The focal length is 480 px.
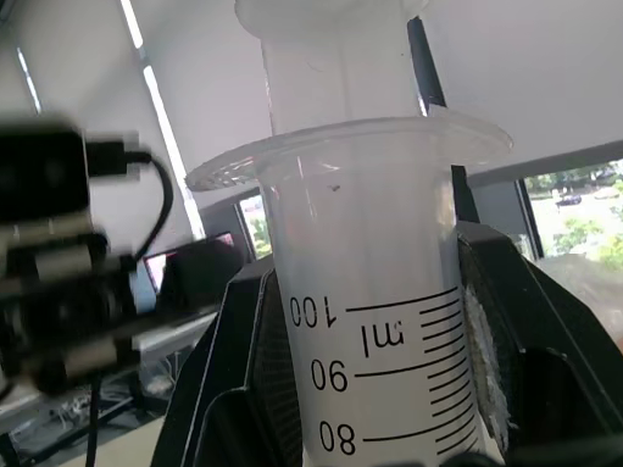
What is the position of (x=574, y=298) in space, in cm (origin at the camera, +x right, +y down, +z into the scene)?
(3.7, 0.9, 6.6)

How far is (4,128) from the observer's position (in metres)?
0.18

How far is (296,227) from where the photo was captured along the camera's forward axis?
78mm

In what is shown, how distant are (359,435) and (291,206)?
38 mm

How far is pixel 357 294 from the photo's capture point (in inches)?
2.94

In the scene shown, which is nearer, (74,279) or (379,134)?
(379,134)

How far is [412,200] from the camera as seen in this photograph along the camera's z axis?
77mm

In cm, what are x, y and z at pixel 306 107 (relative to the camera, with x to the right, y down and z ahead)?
(-0.1, -2.2, 8.3)

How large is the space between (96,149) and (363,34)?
0.16 meters

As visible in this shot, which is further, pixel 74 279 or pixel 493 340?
pixel 74 279

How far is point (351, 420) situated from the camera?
0.252 ft

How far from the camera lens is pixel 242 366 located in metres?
0.07

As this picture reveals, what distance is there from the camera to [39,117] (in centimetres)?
19.0

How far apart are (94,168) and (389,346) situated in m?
0.17

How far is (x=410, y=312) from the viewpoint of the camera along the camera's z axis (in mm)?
76

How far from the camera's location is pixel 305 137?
2.91 inches

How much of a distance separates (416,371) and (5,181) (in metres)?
0.17

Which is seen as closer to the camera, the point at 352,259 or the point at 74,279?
the point at 352,259

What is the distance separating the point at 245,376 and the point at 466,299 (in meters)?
0.04

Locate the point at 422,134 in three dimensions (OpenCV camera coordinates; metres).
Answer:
(0.018, -0.016, 0.077)
